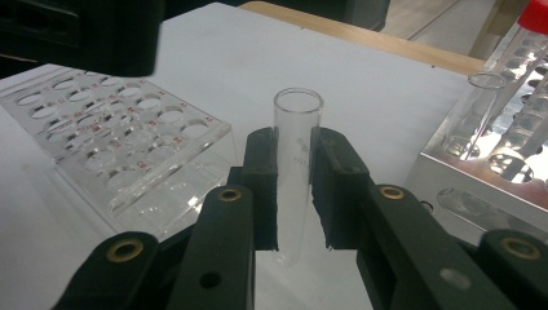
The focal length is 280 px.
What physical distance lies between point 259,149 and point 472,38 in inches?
99.86

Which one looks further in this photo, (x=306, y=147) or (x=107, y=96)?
(x=107, y=96)

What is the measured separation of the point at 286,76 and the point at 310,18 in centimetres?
24.4

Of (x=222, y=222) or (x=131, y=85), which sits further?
(x=131, y=85)

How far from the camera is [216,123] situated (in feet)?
0.56

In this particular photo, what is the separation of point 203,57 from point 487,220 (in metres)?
0.35

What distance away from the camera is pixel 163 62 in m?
0.37

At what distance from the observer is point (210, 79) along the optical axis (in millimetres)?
338

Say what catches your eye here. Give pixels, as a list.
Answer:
- clear plastic rack (123, 146)
- clear glass tube (296, 175)

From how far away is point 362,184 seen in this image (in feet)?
0.25

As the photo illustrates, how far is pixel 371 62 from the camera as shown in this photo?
0.36 metres

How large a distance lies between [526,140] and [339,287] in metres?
0.13

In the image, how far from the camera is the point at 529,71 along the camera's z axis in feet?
0.47

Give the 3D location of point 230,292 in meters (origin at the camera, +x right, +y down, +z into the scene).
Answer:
(-0.007, 0.023, 0.046)

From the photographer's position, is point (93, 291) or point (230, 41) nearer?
point (93, 291)

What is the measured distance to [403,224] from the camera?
0.203ft

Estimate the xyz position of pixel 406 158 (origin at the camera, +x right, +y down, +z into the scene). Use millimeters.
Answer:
(115, 3, 243)

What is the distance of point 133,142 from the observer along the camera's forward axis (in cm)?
16.2
